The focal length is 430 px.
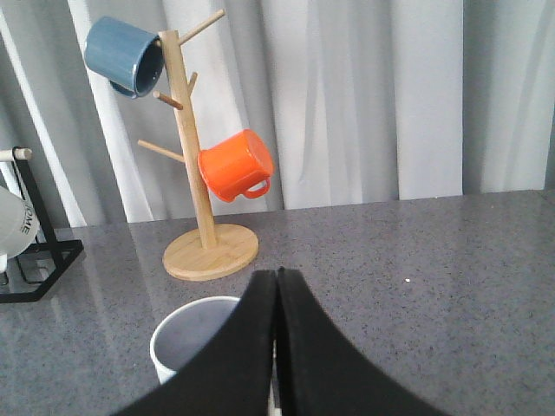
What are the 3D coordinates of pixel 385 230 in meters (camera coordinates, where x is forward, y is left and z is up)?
(0.595, -0.154, -0.046)

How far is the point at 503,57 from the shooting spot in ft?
1.913

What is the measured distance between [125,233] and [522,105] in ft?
2.043

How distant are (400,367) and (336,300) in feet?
0.353

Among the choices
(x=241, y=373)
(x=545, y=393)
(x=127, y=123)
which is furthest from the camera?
(x=127, y=123)

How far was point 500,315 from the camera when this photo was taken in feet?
1.387

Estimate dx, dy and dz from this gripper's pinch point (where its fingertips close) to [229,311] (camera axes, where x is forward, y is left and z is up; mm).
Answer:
(226, 39, -59)

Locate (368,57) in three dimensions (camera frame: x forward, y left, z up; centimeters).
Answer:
(60.9, -13.3, 19.9)

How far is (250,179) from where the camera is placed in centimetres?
52.2

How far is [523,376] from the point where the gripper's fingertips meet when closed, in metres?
0.334

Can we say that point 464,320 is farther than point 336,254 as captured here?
No

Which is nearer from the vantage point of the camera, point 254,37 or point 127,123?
point 254,37

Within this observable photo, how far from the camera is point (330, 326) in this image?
8.2 cm

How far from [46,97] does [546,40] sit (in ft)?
2.326

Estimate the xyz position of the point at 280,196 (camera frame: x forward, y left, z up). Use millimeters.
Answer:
(706, -10, 3)

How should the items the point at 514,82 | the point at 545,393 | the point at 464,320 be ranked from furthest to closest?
the point at 514,82
the point at 464,320
the point at 545,393

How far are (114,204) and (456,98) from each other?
58.2 cm

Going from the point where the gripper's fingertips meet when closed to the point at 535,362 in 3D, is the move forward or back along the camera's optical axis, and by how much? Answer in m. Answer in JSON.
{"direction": "forward", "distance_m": 0.250}

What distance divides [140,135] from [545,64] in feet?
1.934

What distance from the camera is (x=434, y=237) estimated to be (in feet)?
1.858

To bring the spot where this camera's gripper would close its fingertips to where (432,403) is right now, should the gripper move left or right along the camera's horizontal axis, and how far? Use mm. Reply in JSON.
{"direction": "right", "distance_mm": 122}

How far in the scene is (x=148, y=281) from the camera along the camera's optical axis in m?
0.554

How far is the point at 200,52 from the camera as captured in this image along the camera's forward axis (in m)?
0.592

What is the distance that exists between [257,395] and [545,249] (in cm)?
55.9

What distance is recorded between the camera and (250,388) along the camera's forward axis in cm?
6.3

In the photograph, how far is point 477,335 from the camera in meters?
0.403

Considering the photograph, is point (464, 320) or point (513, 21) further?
point (513, 21)
